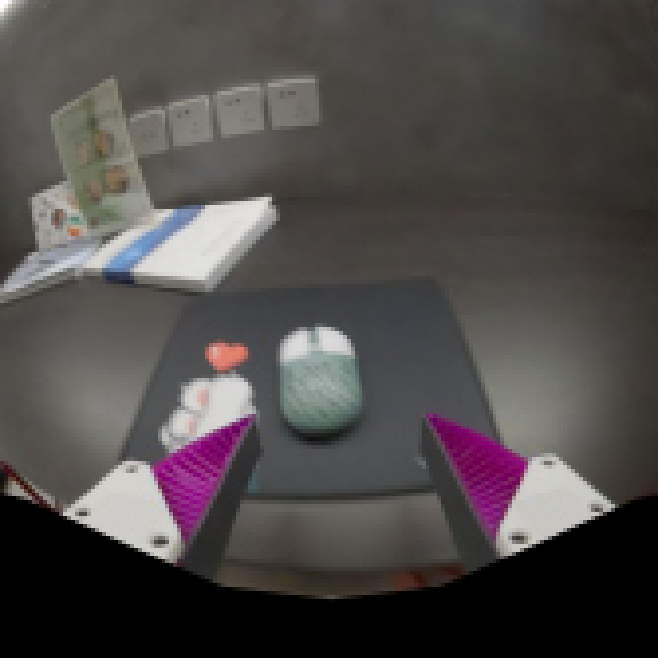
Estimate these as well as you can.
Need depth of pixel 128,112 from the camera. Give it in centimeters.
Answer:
51.0 centimetres.
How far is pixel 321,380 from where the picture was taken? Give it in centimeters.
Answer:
25.9 centimetres.
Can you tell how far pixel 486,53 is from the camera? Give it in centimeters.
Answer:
41.6 centimetres.
